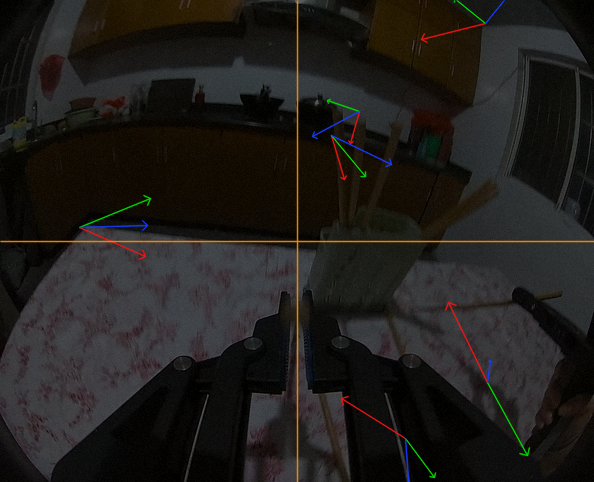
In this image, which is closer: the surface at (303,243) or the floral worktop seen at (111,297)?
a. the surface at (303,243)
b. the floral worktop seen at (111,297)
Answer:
b
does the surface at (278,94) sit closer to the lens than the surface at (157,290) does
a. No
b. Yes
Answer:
a
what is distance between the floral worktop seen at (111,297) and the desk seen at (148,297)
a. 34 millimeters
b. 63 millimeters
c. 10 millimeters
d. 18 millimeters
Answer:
b
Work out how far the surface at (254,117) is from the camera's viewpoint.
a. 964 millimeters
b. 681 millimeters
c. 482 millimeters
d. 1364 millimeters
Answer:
d
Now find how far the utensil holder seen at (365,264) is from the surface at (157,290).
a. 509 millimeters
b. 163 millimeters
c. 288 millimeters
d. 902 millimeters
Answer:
c
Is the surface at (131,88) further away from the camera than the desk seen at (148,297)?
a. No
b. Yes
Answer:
b
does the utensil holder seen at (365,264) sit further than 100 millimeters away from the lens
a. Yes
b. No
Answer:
a
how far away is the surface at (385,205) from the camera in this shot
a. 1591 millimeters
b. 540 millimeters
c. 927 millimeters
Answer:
a
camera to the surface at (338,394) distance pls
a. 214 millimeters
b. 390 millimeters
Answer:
a
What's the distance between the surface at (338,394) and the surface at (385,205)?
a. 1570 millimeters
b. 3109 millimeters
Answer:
a
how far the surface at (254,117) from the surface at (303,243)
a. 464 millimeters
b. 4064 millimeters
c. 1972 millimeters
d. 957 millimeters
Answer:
d
